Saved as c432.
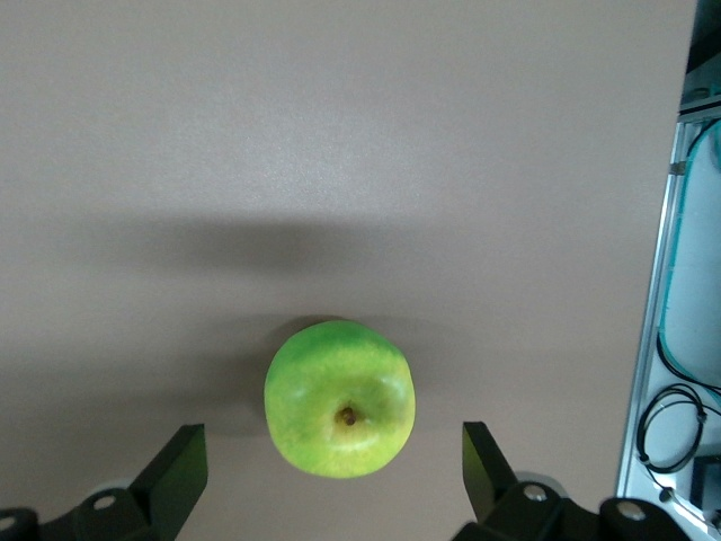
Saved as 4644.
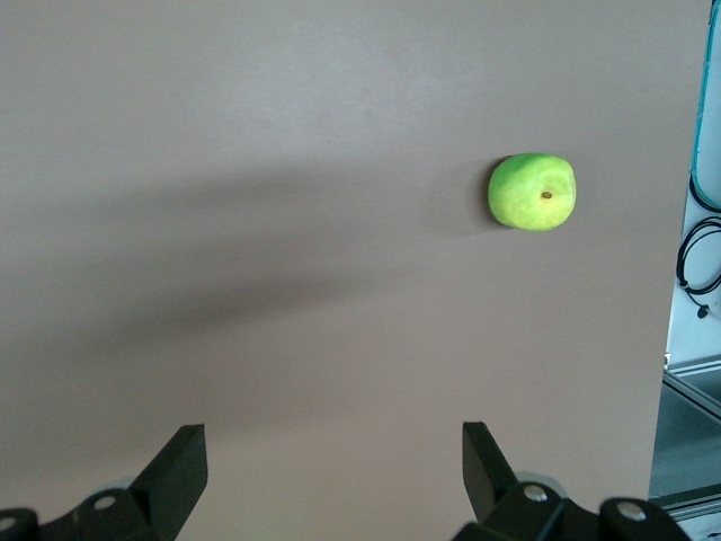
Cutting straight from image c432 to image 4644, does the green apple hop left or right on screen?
right
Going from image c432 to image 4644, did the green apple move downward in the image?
no
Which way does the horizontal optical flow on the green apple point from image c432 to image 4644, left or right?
right
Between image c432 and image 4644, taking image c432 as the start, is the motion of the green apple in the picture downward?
no
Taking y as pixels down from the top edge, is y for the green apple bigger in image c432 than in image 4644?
yes
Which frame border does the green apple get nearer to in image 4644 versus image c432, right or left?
right
